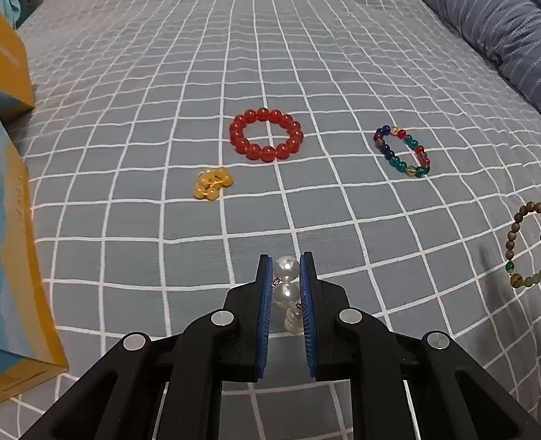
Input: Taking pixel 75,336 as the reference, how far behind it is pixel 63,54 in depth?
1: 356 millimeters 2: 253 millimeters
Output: 2
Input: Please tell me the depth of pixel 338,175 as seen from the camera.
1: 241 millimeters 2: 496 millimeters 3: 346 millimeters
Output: 1
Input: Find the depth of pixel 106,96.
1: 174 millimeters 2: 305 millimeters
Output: 2
